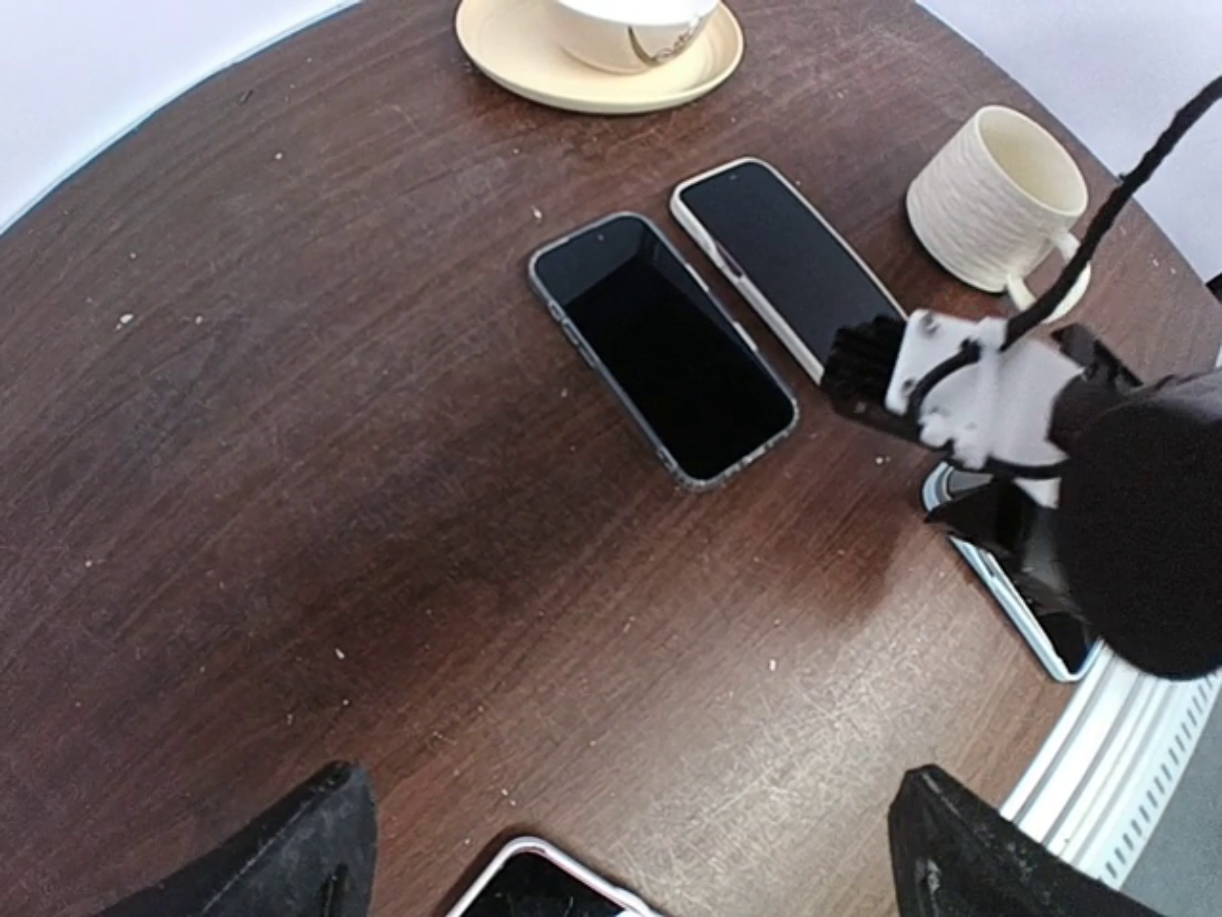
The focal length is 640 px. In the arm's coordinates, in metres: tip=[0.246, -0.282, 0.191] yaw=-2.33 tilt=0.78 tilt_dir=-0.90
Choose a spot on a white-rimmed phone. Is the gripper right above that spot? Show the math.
White-rimmed phone: pixel (531, 879)
Going straight down, the gripper lands at: (575, 739)
Error right in the image ≈ -0.019 m
Error up in the image ≈ -0.063 m
Image right, in the arm's axes = (cos(yaw), sin(yaw)) = (cos(-2.33), sin(-2.33)) = (-0.688, -0.725)
Image up, in the arm's axes = (-sin(yaw), cos(yaw)) = (0.725, -0.688)
Move = error right × image right + error up × image up = -0.019 × (-0.688, -0.725) + (-0.063) × (0.725, -0.688) = (-0.033, 0.057) m
New position = tip + move = (0.246, -0.282) + (-0.033, 0.057) = (0.213, -0.225) m
Distance to move = √((-0.033)² + 0.057²) = 0.066 m
Lined up (within 0.02 m)? 0.066 ≥ 0.02, so no
